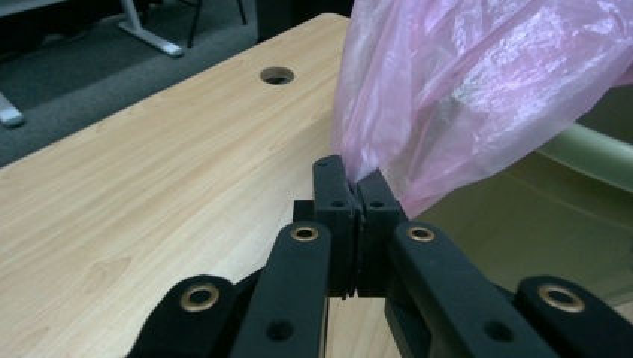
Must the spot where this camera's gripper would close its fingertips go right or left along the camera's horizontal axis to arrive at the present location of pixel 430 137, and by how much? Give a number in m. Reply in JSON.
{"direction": "right", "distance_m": 0.026}

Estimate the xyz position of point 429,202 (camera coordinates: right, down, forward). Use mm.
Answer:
(37, 8, 107)

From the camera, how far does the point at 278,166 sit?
0.347m

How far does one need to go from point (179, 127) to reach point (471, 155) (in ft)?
1.161

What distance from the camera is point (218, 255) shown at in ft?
0.895

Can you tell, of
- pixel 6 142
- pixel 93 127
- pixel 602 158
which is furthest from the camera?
pixel 6 142

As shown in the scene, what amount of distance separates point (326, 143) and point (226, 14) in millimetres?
2055

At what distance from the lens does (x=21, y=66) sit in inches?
60.70

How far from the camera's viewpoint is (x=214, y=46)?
5.863ft

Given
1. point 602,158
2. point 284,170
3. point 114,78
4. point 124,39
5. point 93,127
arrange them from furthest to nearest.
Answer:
point 124,39, point 114,78, point 93,127, point 284,170, point 602,158

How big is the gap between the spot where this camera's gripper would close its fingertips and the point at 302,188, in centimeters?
21.6

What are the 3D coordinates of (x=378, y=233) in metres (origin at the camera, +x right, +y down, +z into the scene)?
(0.016, 0.014, 0.084)

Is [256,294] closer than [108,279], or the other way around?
[256,294]

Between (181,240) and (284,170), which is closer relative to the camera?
(181,240)

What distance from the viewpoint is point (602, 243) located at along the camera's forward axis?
12.1cm

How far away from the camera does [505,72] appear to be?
94 mm

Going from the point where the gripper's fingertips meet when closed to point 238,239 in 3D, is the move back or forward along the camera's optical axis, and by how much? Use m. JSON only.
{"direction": "forward", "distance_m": 0.171}

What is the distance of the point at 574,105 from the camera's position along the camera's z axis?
0.087 meters

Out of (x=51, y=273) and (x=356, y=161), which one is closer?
(x=356, y=161)

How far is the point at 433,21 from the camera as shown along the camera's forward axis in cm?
10.9

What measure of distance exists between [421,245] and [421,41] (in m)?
0.073

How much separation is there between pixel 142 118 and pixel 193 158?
0.321 feet

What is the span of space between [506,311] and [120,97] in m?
1.706

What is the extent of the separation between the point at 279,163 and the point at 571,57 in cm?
28.2

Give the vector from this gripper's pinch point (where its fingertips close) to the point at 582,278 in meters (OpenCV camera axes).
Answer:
(0.097, 0.032, 0.015)

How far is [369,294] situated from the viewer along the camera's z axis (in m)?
0.090

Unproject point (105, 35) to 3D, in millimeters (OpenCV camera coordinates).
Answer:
(-1176, -805, 1789)
